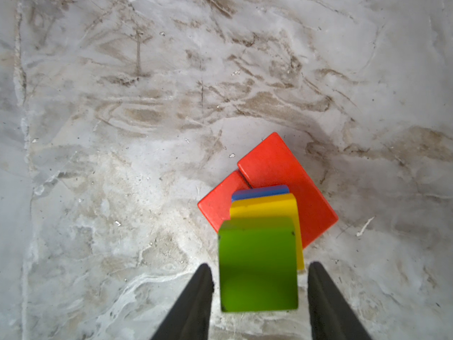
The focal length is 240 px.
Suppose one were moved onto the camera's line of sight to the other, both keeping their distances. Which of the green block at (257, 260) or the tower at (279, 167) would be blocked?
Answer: the tower
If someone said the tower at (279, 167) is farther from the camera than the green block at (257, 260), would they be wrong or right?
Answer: right
